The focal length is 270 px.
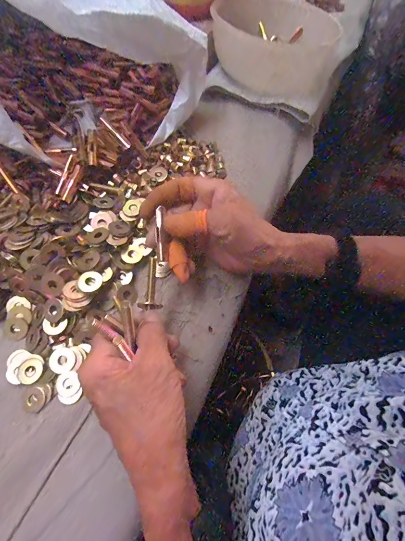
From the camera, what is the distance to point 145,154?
326 mm

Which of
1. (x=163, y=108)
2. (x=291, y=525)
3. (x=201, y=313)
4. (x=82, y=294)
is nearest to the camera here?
(x=291, y=525)

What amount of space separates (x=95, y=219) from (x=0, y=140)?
10.9 cm

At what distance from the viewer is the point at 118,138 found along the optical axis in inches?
12.26

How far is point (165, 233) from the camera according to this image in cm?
23.4

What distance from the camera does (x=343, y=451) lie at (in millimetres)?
211

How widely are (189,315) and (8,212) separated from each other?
0.648ft

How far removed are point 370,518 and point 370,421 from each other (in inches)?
2.89

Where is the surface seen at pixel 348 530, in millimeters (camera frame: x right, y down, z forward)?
(87, 156, 166)

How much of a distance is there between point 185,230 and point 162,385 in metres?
0.12

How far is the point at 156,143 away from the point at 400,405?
1.138 feet

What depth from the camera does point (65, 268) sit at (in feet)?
0.81

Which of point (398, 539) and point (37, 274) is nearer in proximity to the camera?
point (398, 539)

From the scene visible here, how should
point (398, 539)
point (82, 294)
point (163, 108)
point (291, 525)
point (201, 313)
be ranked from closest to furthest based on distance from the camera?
1. point (398, 539)
2. point (291, 525)
3. point (82, 294)
4. point (201, 313)
5. point (163, 108)

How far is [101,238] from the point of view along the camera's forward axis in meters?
0.27

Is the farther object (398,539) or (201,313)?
(201,313)

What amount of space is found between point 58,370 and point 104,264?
0.10 metres

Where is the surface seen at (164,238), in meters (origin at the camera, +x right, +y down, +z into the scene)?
(-0.033, -0.028, 0.234)

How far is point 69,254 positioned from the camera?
0.838 feet

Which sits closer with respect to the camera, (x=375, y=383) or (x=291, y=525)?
(x=291, y=525)

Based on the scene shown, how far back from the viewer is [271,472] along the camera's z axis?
232 mm

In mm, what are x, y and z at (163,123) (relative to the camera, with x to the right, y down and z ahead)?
(-47, -174, 326)

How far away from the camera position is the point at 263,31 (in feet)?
1.23
